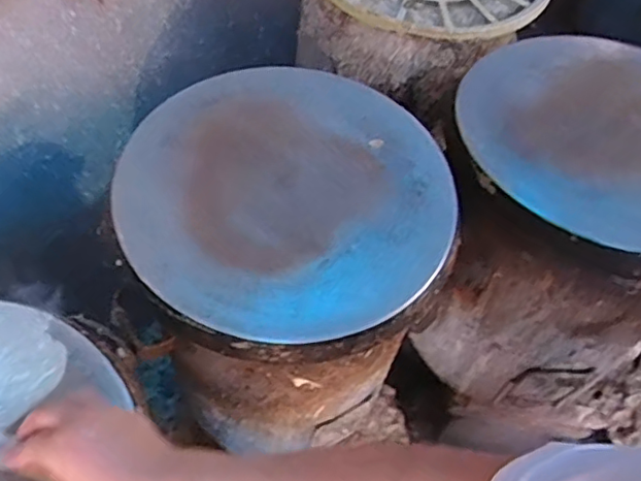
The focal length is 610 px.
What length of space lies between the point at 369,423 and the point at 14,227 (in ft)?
2.183

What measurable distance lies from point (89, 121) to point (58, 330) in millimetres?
573

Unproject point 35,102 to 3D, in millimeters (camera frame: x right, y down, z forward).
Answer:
(-439, -211, 896)

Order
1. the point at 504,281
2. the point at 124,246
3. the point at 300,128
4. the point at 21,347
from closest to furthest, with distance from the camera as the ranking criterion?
the point at 21,347 → the point at 124,246 → the point at 300,128 → the point at 504,281

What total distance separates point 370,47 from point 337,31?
3.09 inches

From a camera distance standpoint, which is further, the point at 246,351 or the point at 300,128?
the point at 300,128

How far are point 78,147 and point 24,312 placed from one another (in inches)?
20.75

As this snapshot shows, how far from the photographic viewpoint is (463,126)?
0.760m

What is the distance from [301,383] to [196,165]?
0.900 ft

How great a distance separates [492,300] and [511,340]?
0.077 m

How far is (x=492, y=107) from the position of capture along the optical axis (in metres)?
0.776

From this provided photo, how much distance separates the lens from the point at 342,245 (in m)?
0.639

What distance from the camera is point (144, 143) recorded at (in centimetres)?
68.4

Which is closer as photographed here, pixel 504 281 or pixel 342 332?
pixel 342 332

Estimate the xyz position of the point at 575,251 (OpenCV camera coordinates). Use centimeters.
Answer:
(28.3, 1.1, 70.6)

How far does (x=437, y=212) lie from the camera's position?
2.260 ft

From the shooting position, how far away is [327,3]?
3.221ft

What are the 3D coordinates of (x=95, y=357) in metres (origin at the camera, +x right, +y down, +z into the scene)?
(-0.203, 0.105, 0.541)

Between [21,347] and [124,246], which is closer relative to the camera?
[21,347]

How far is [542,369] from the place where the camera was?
945 mm

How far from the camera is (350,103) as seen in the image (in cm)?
75.6

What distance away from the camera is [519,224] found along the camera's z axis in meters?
0.726

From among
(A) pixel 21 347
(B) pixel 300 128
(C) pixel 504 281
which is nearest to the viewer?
(A) pixel 21 347
